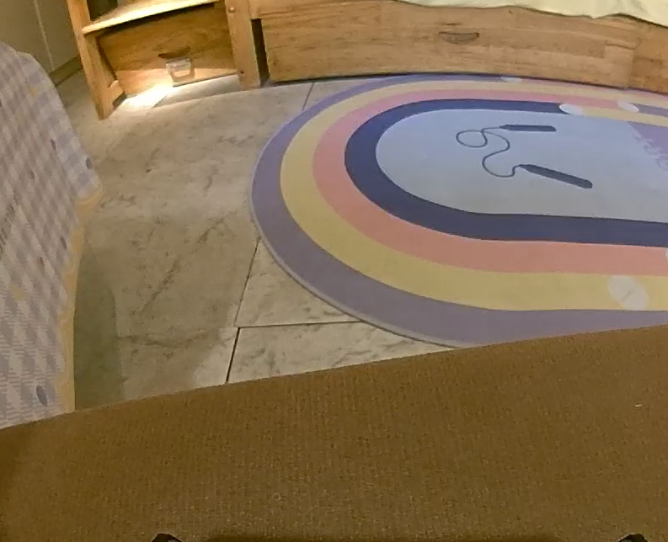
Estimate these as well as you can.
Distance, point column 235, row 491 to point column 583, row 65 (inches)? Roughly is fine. 53 in
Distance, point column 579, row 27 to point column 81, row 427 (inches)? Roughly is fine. 52 in
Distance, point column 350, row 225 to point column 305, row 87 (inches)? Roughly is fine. 26 in
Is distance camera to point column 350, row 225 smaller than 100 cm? yes
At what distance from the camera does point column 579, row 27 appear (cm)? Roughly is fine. 108 cm
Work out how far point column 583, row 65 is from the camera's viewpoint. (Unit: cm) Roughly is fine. 115 cm
